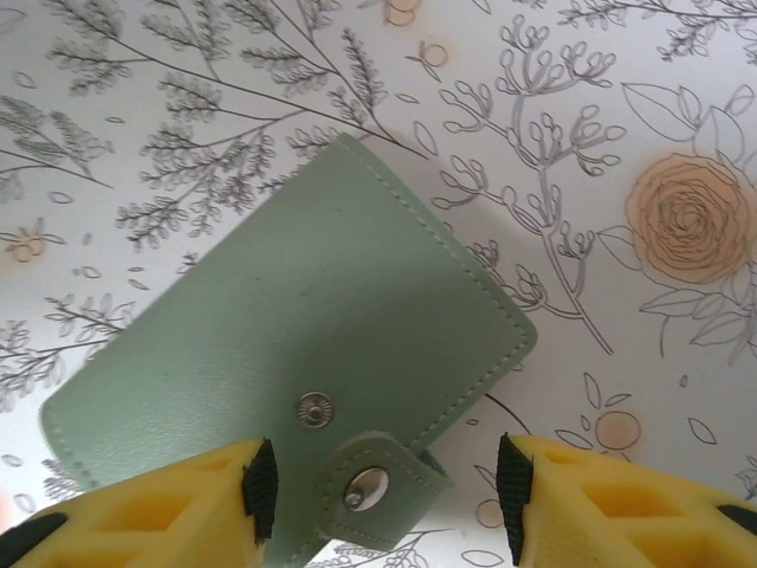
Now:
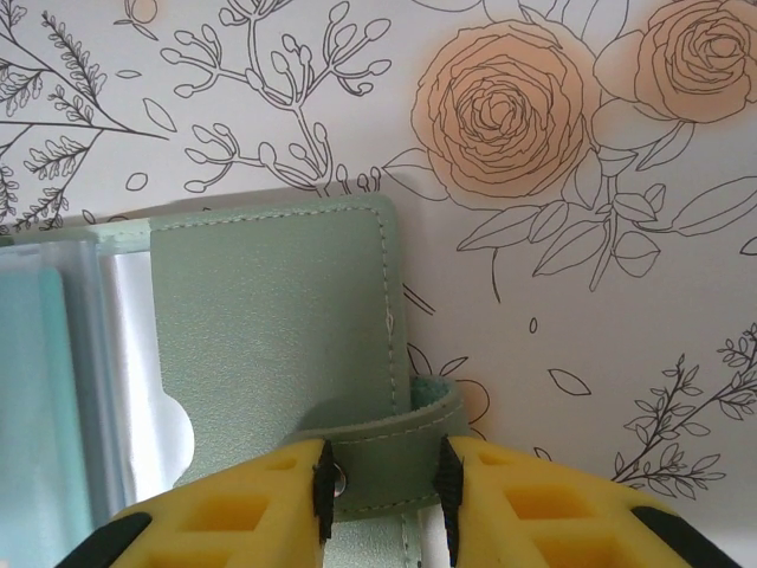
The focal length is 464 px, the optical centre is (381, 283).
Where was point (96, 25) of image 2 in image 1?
[390, 53]
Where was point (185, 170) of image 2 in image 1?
[435, 188]
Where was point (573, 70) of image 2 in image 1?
[744, 205]
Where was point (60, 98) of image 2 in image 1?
[339, 97]
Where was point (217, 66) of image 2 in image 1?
[484, 118]
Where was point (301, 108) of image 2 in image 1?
[544, 170]
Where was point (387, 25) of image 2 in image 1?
[623, 133]
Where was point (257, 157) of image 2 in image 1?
[500, 196]
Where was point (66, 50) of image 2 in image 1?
[357, 63]
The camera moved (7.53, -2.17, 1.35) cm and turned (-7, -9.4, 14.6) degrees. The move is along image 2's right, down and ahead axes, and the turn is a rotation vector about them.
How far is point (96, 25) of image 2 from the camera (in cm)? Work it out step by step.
In image 1: (390, 53)
Lens distortion: small
With the camera's turn undone = (390, 53) rotated by (7, 9.4, -14.6) degrees = (399, -28)
Shift in x = 399 − 96 = 303 px
Pixels from centre = 399 − 381 = 18 px
Depth = (focal length × move right − pixels from centre × move ahead) / shift = (464 × 7.53 − 18 × 1.35) / 303 = (3493.92 − 24.3) / 303 = 3469.62 / 303 = 11.5 cm
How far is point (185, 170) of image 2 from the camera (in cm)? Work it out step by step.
In image 1: (435, 188)
Lens distortion: small
With the camera's turn undone = (435, 188) rotated by (7, 9.4, -14.6) degrees = (482, 102)
Shift in x = 482 − 185 = 297 px
Pixels from centre = 482 − 381 = 101 px
Depth = (focal length × move right − pixels from centre × move ahead) / shift = (464 × 7.53 − 101 × 1.35) / 297 = (3493.92 − 136.35) / 297 = 3357.57 / 297 = 11.3 cm
